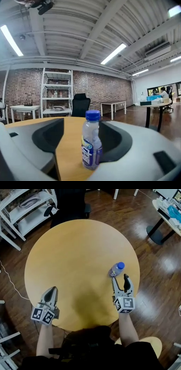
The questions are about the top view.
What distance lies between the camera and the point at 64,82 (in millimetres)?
2311

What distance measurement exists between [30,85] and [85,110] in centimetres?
244.6

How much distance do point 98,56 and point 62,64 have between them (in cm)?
179.8

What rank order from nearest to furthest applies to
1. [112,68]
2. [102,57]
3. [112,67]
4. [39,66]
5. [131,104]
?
1. [39,66]
2. [102,57]
3. [112,68]
4. [112,67]
5. [131,104]

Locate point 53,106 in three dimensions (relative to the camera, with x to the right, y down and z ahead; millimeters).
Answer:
(-1123, 491, 1506)

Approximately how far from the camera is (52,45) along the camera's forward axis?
5.183ft

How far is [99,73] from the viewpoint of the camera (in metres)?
3.331

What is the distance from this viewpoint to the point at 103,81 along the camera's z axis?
134.33 inches

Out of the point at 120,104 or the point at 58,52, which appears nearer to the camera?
the point at 58,52

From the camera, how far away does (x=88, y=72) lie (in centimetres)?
299.2

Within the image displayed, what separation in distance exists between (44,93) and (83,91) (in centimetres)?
168.7

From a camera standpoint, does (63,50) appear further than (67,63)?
No

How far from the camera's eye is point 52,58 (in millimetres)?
1843

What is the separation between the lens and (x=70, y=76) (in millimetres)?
2017

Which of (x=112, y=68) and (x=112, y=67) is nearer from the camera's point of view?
(x=112, y=68)

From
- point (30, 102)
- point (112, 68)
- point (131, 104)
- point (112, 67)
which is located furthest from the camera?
point (131, 104)

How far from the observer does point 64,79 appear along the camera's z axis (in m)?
2.294

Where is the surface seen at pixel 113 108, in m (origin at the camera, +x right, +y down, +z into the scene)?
(1.492, 1.098, 3.520)

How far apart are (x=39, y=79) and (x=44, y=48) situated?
4.137 feet

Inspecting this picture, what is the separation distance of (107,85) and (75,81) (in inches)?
79.51

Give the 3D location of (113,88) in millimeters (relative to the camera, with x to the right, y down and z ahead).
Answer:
(1516, -138, 3764)

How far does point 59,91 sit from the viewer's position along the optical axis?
213.5 cm

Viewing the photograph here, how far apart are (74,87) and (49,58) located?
1.602 m
